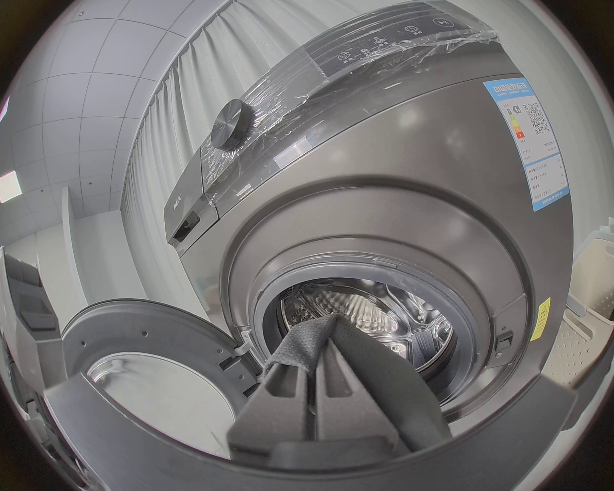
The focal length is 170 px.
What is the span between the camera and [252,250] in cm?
21.3

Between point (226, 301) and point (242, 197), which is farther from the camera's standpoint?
point (226, 301)

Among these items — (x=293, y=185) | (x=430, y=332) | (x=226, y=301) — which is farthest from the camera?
(x=430, y=332)

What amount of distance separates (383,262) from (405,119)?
120 mm

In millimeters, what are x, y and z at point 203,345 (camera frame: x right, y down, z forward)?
(-179, 173, 228)

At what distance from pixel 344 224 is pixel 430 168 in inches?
3.43

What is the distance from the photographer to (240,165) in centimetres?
16.6

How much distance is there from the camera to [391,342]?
1.521ft

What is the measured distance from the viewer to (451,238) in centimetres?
11.2

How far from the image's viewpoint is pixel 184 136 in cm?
92.3

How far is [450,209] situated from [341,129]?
0.109 metres

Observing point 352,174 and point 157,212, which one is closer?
point 352,174

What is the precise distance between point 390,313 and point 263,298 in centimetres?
41.6

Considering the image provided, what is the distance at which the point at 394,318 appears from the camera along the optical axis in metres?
0.454

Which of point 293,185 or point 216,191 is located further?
point 216,191

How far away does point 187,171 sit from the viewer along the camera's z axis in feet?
0.758

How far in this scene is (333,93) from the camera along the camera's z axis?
0.350 feet

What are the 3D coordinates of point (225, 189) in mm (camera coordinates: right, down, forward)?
(-103, -69, 188)

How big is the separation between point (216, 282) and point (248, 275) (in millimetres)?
84

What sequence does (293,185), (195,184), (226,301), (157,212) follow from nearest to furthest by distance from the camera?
1. (293,185)
2. (195,184)
3. (226,301)
4. (157,212)

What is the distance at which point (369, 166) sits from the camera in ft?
0.394

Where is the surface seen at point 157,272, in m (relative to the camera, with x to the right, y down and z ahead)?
(-1.962, 0.354, 1.678)

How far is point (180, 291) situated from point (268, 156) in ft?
6.326
